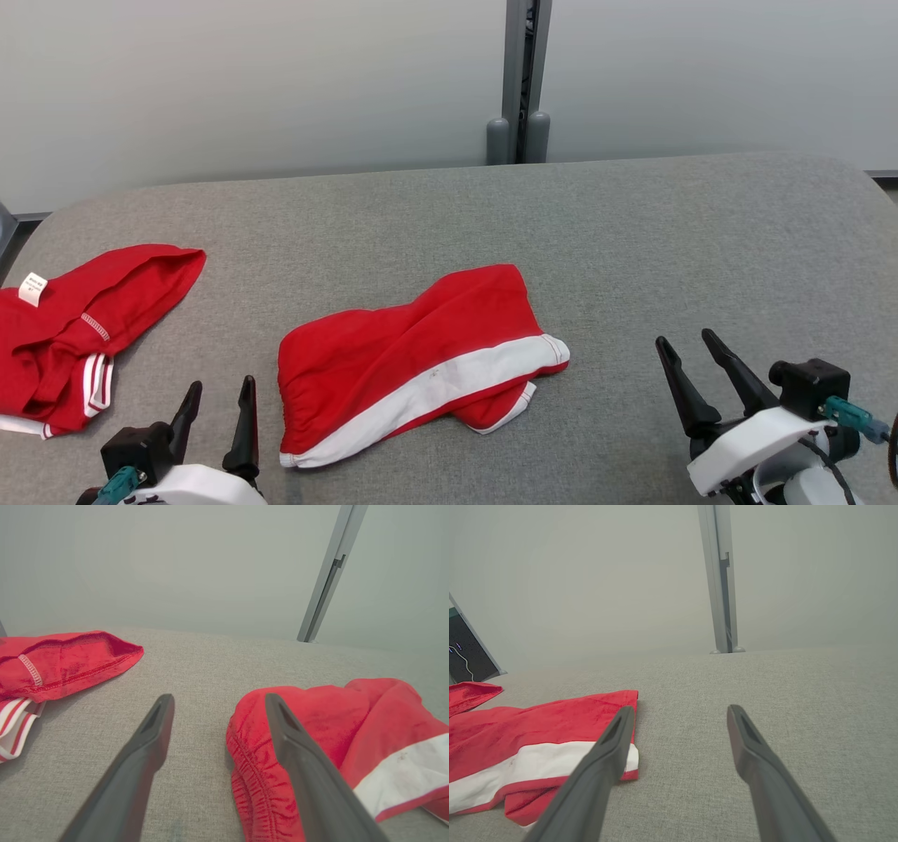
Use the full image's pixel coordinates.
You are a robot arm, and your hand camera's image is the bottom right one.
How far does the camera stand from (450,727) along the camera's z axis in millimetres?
254

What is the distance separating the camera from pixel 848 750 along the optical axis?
20.0 cm

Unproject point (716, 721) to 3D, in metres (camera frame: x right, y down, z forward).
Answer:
(0.047, 0.054, 0.260)

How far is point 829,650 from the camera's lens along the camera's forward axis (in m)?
0.359

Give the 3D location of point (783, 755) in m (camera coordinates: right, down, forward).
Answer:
(0.099, 0.075, 0.208)

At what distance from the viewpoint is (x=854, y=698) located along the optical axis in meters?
0.255

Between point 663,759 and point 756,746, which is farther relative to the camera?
point 663,759

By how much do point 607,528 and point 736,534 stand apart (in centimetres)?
33.4

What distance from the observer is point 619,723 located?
9.2cm

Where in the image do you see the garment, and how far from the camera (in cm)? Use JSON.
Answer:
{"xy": [496, 734], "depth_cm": 23.9}

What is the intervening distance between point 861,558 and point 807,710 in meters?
0.496

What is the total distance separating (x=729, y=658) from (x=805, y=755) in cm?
21.6

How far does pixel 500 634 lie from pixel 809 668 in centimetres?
107.6

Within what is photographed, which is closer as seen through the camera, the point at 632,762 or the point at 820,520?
the point at 632,762

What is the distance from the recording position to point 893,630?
0.579 meters

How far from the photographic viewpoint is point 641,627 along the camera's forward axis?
74.5 cm

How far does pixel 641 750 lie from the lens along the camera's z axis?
0.808ft

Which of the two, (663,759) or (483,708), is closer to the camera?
(663,759)
